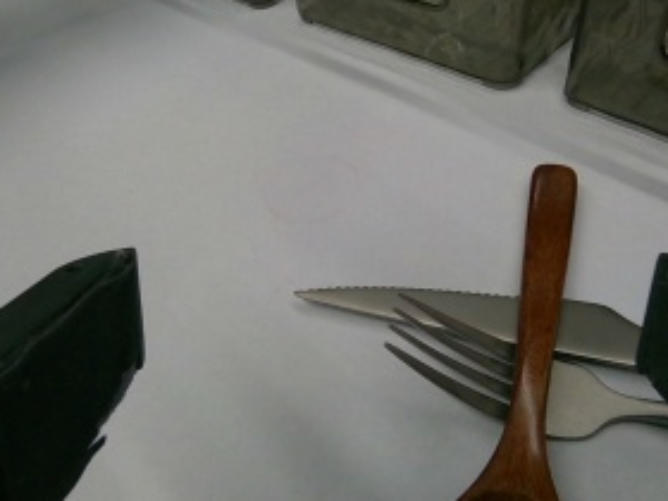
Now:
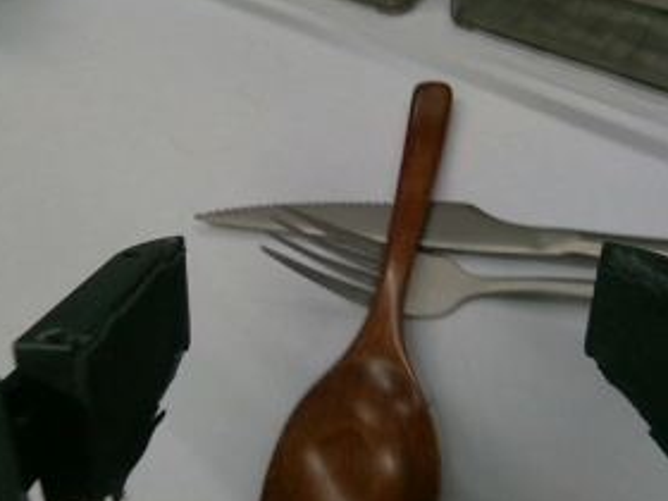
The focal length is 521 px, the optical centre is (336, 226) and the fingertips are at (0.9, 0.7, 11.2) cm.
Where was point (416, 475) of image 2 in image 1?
out of view
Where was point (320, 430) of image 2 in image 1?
out of view
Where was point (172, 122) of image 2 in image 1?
[267, 186]
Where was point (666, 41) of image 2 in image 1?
out of view
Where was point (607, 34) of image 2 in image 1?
out of view
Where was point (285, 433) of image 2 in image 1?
out of view
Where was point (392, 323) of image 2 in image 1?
[533, 444]
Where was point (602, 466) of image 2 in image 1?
out of view
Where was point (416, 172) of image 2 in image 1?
[544, 265]
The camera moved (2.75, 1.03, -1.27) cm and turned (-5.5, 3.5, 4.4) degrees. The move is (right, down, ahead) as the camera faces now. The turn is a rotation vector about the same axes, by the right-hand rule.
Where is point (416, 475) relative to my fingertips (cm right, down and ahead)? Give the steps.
Same point in image 1: out of view, so can't triangulate
Depth by eye ≈ 12.0 cm
Right of the camera = (x - centre x) · depth / focal length = (416 - 336) · 12.0 / 521 = 1.8 cm
Down from the camera = (y - centre y) · depth / focal length = (475 - 226) · 12.0 / 521 = 5.7 cm
Offset = (right, down, depth) - fingertips = (1.8, 5.7, 12.0) - (0.9, 0.7, 11.2) = (0.9, 5.0, 0.8) cm
Between the fingers? no
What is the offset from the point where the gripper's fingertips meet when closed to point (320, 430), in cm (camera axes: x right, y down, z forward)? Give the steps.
Same point in image 1: out of view, so can't triangulate
Depth by eye ≈ 12.8 cm
Right of the camera = (x - centre x) · depth / focal length = (320 - 336) · 12.8 / 521 = -0.4 cm
Down from the camera = (y - centre y) · depth / focal length = (430 - 226) · 12.8 / 521 = 5.0 cm
Offset = (right, down, depth) - fingertips = (-0.4, 5.0, 12.8) - (0.9, 0.7, 11.2) = (-1.3, 4.3, 1.6) cm
Between the fingers? no
